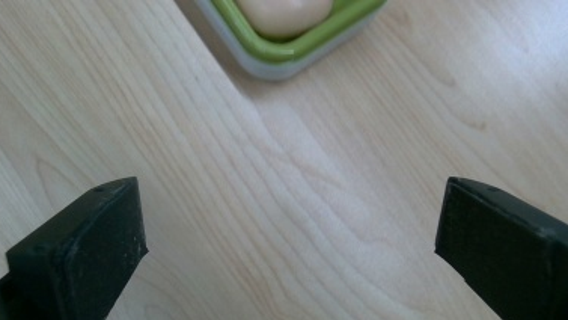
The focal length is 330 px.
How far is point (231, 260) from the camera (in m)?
0.181
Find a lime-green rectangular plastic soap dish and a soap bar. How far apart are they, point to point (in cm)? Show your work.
Lime-green rectangular plastic soap dish: pixel (271, 59), depth ~ 15.8 cm
Soap bar: pixel (280, 18), depth ~ 16.3 cm
Gap across the image ~ 2.3 cm
Depth gap = 16.3 - 15.8 = 0.5 cm
Total distance = sqrt(gap across the image**2 + depth gap**2) = sqrt(2.3**2 + 0.5**2) = 2.4 cm
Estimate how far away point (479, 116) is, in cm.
20.4
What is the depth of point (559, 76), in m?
0.212
